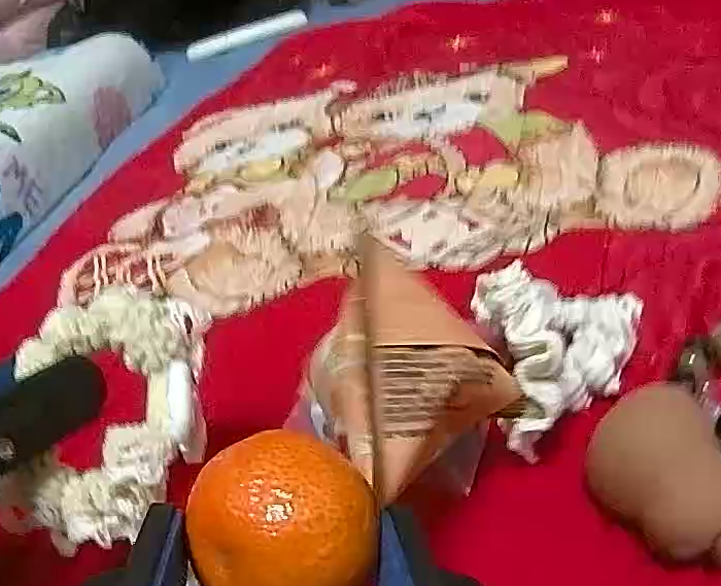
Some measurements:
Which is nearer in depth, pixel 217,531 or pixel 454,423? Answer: pixel 217,531
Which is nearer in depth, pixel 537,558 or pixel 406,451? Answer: pixel 406,451
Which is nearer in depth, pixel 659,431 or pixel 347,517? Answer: pixel 347,517
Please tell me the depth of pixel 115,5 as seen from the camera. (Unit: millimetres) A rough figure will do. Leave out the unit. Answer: 767
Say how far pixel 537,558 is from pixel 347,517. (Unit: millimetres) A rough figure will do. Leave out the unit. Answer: 66
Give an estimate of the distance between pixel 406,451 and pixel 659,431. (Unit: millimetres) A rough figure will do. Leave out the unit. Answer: 64
